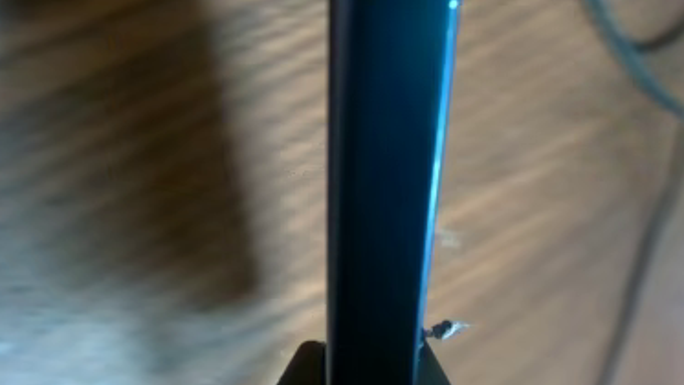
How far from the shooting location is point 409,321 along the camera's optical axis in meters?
0.063

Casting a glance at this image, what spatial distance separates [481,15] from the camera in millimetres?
202

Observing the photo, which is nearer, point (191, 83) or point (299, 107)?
point (191, 83)

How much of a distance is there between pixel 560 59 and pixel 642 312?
22.8 centimetres

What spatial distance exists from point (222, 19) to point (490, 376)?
0.218 meters

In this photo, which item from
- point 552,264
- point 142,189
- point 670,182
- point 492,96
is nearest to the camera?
point 142,189

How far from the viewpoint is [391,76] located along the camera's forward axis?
0.051 m

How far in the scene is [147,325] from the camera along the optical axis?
15.9 cm

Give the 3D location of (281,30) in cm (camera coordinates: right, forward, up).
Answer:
(-1.6, 15.5, 4.3)

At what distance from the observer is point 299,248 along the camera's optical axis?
184mm

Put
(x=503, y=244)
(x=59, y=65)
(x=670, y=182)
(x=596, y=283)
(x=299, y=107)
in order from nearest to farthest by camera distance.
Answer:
(x=59, y=65) → (x=299, y=107) → (x=503, y=244) → (x=596, y=283) → (x=670, y=182)

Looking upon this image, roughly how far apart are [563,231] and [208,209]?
0.194m

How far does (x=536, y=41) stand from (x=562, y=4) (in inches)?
0.76

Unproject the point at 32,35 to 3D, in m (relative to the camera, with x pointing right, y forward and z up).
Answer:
(-0.063, 0.119, 0.032)

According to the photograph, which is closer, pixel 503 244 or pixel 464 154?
pixel 464 154

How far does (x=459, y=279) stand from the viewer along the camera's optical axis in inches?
9.60

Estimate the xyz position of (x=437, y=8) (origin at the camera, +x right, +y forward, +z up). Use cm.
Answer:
(0.8, 4.9, 1.5)

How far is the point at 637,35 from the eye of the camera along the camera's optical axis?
274mm

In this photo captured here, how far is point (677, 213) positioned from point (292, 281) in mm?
299

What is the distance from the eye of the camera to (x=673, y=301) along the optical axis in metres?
0.426

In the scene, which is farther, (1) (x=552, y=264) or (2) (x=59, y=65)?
(1) (x=552, y=264)

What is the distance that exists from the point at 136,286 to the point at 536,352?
22.7cm

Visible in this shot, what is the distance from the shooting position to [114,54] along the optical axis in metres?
0.130
